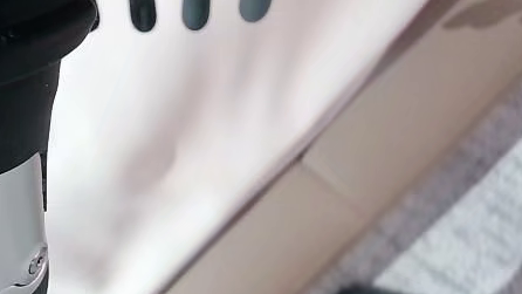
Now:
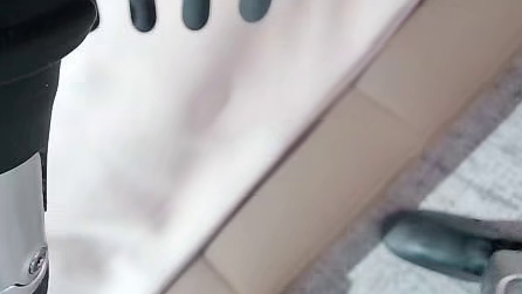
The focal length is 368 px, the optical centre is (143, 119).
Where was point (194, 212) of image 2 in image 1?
[135, 273]
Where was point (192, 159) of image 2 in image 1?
[135, 218]
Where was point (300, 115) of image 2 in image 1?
[246, 183]
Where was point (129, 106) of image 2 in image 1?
[73, 160]
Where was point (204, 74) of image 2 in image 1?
[150, 136]
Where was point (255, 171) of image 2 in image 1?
[200, 235]
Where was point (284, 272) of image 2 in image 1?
out of view
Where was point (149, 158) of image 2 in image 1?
[90, 214]
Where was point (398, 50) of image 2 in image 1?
[342, 130]
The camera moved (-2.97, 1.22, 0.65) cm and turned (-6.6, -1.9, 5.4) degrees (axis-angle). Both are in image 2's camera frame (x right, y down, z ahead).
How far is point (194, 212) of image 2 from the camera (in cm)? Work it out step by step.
In image 1: (135, 273)
Lens distortion: small
Corrected for the turn = (135, 273) rotated by (6.6, 1.9, -5.4) degrees = (159, 225)
Shift in x = 159 - 194 = -35 px
Pixels from centre = 159 - 143 = 16 px
Depth = (focal length × move right - pixels from centre × move ahead) / shift = (368 × (-2.97) - 16 × 0.65) / (-35) = (-1092.96 - 10.4) / (-35) = -1103.36 / (-35) = 31.5 cm
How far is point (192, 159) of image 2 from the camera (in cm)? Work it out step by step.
In image 1: (135, 218)
Lens distortion: small
Corrected for the turn = (135, 218) rotated by (6.6, 1.9, -5.4) degrees = (154, 174)
Shift in x = 154 - 192 = -38 px
Pixels from centre = 154 - 143 = 11 px
Depth = (focal length × move right - pixels from centre × move ahead) / shift = (368 × (-2.97) - 11 × 0.65) / (-38) = (-1092.96 - 7.15) / (-38) = -1100.11 / (-38) = 29.0 cm
